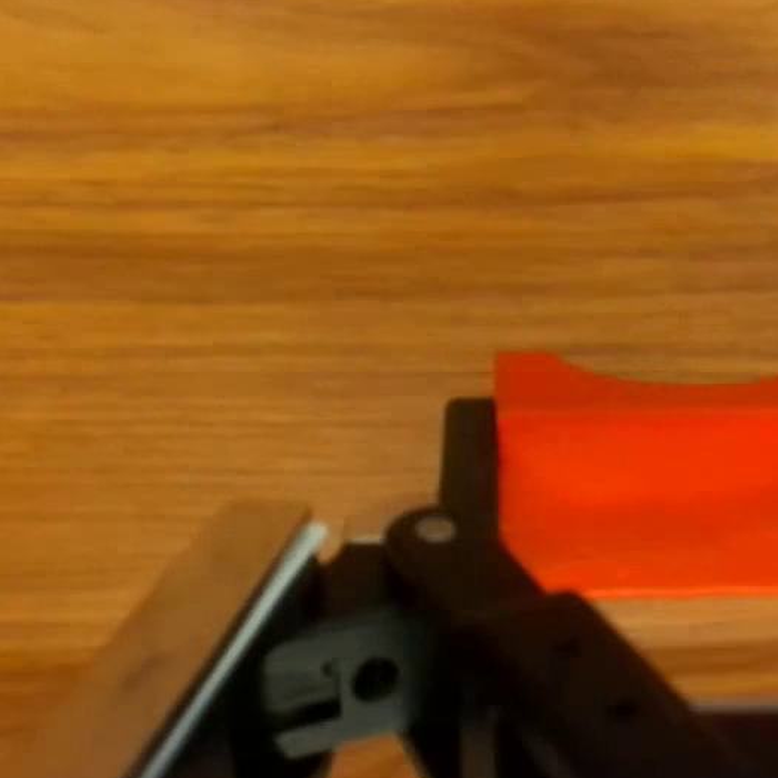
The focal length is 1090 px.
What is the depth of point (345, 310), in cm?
22.6
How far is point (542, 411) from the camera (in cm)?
15.0
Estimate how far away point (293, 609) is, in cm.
11.2
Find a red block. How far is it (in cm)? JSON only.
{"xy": [710, 491], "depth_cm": 15.2}
